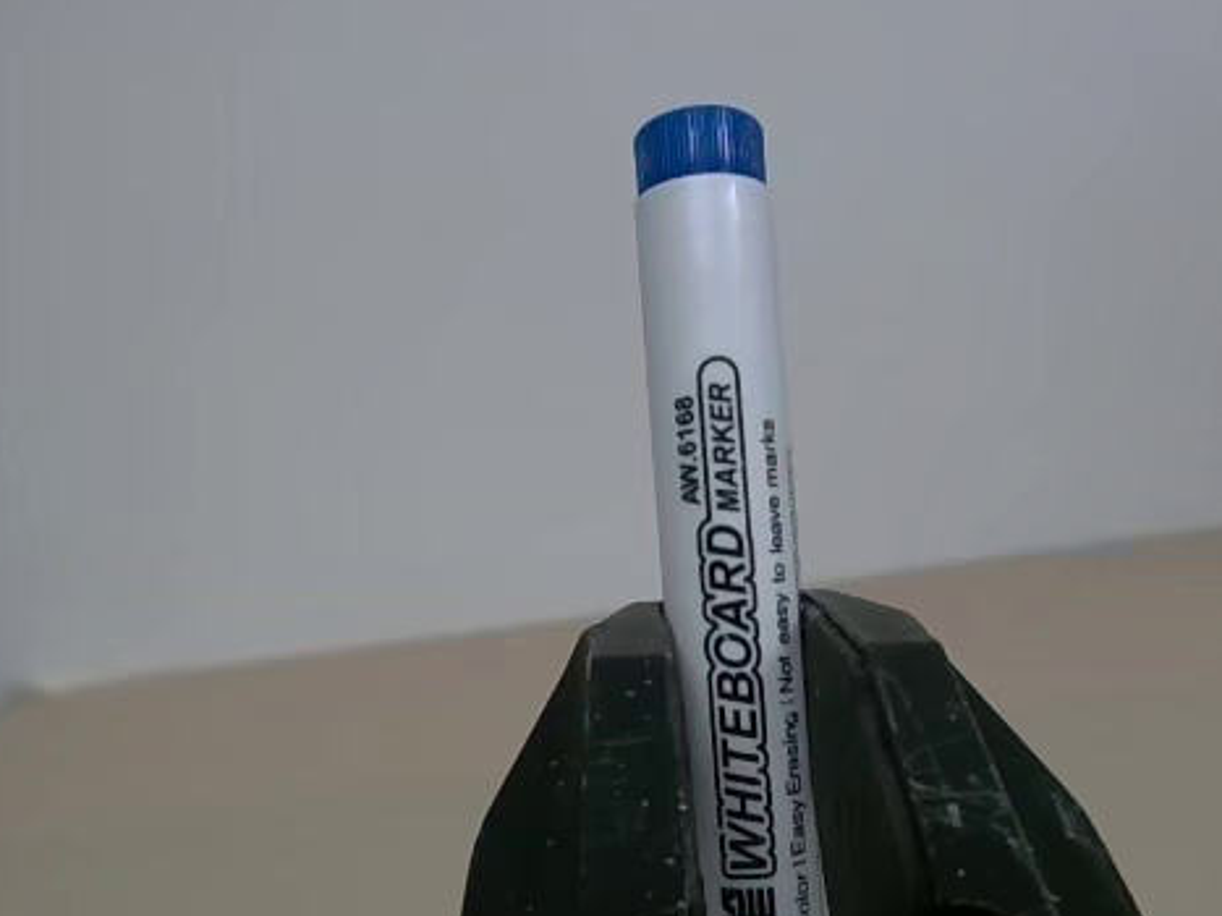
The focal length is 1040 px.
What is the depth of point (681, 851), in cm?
6.3
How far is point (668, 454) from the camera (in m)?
0.095
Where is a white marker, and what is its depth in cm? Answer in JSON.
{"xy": [702, 210], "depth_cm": 9.6}
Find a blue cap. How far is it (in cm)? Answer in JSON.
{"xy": [692, 140], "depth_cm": 9.6}
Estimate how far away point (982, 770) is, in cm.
6.7
